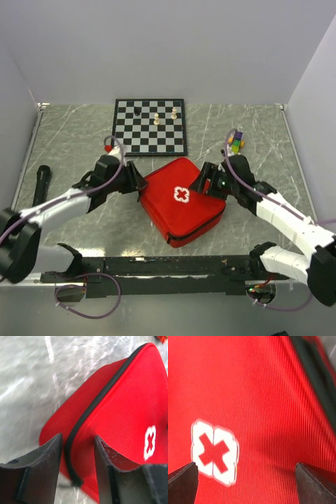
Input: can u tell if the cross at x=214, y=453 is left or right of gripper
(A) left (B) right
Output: A
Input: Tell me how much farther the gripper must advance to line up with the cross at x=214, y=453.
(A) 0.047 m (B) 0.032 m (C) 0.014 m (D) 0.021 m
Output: B
